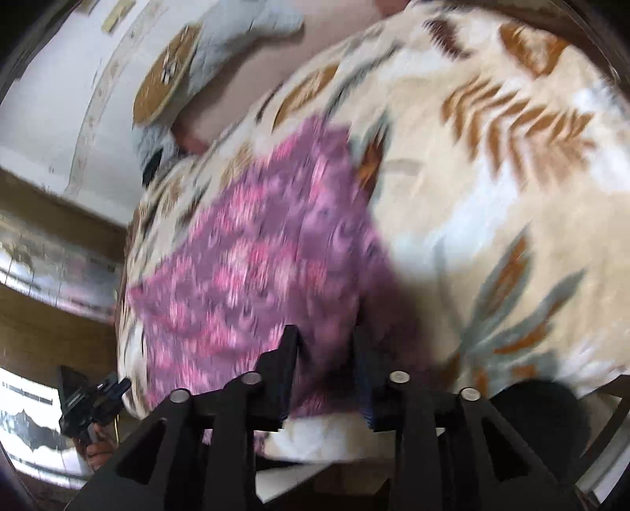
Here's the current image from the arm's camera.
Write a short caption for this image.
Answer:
Gripper at a purple floral cloth
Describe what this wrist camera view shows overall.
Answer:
A black gripper reaches in from the bottom of the view toward a crumpled purple floral cloth. The cloth lies on a larger cream fabric printed with brown and grey-green leaves. At the left, part of another dark device and some fingers are visible, and there is a pale patterned floor at the upper left.
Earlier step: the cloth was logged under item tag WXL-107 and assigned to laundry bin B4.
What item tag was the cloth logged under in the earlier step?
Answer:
The cloth was logged under item tag WXL-107.
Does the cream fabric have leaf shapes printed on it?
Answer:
Yes, it does.
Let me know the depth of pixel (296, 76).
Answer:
approximately 16 inches
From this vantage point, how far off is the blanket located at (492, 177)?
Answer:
approximately 5 inches
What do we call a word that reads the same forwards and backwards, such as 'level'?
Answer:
A word that reads the same in both directions is called a palindrome.
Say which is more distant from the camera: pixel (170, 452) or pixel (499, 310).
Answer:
pixel (499, 310)
